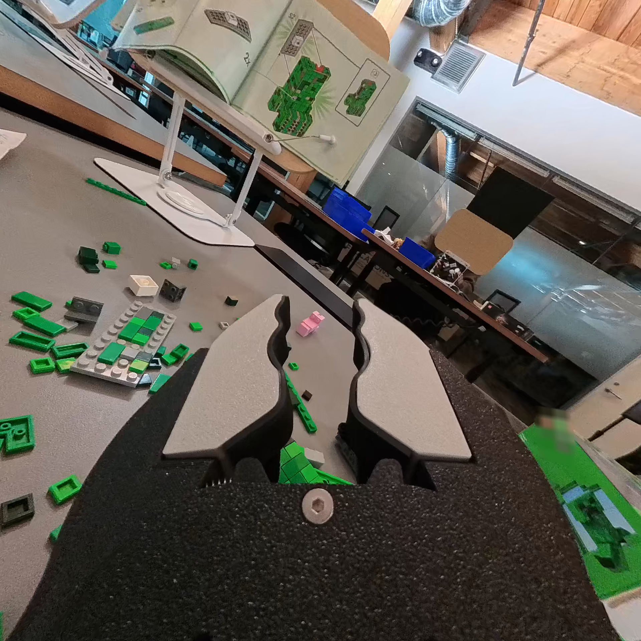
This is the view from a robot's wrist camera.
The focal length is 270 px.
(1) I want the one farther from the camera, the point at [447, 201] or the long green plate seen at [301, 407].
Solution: That would be the point at [447, 201].
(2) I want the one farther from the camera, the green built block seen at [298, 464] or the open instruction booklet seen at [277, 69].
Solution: That would be the open instruction booklet.
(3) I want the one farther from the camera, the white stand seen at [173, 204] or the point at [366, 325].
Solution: That would be the white stand seen at [173, 204].
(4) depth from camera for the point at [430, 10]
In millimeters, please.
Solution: It's about 2386 millimeters away.
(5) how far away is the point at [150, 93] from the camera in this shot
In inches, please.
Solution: Roughly 106.9 inches.
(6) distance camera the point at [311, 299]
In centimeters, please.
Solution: Roughly 45.8 centimeters from the viewpoint.
